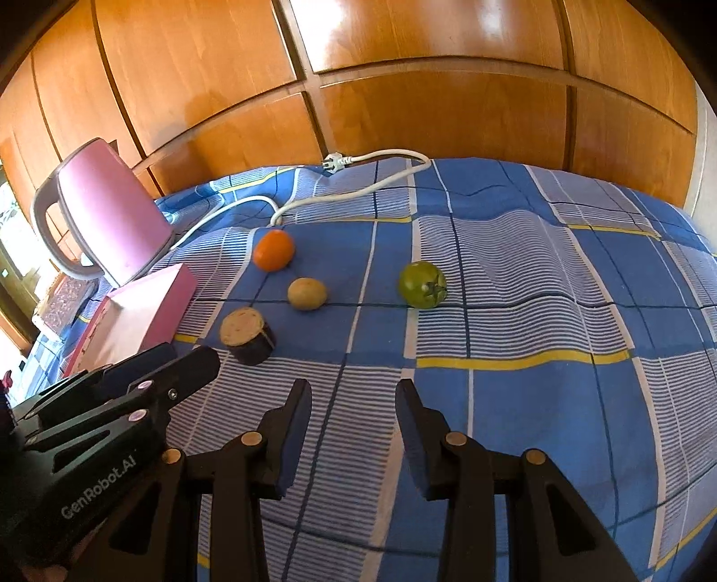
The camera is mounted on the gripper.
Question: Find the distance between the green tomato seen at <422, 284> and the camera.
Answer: Somewhere near 174 mm.

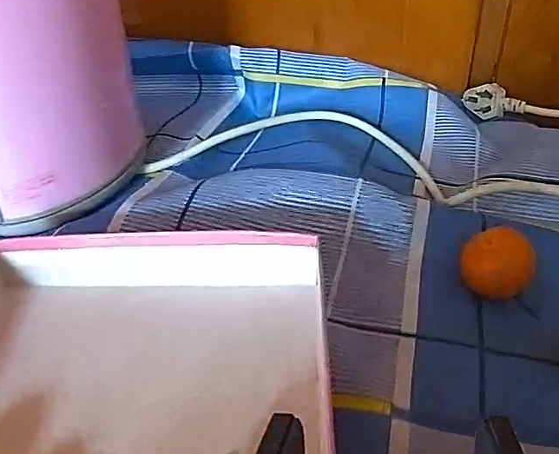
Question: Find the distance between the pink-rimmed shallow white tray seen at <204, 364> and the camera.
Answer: Somewhere near 233 mm.

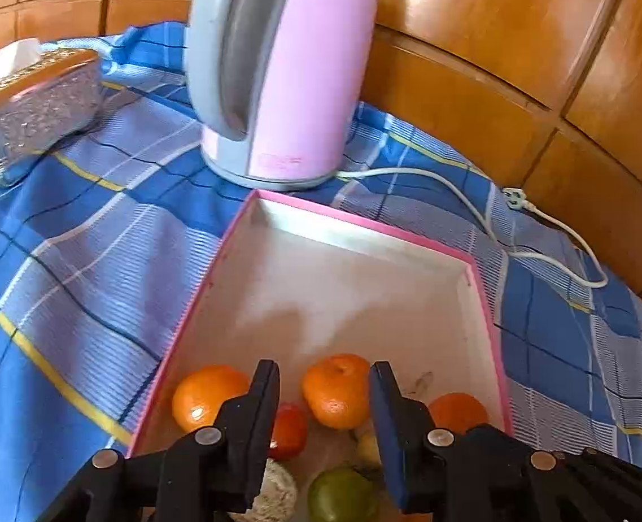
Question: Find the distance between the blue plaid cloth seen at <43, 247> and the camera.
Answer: Somewhere near 188 mm.

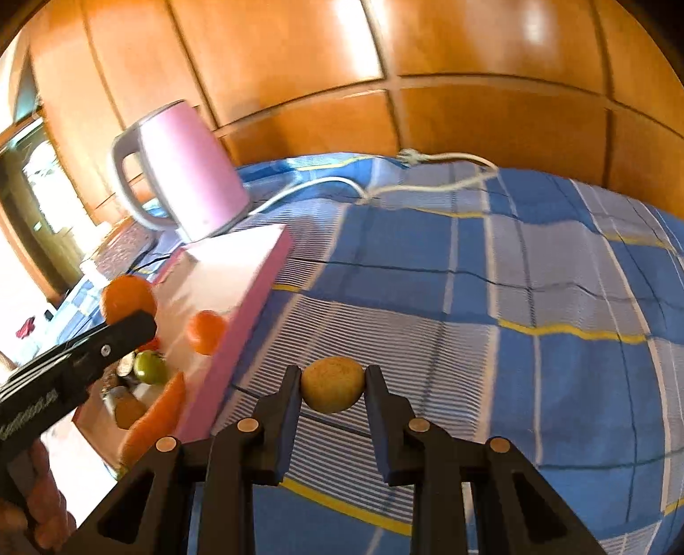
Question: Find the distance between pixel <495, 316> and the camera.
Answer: Somewhere near 193 mm.

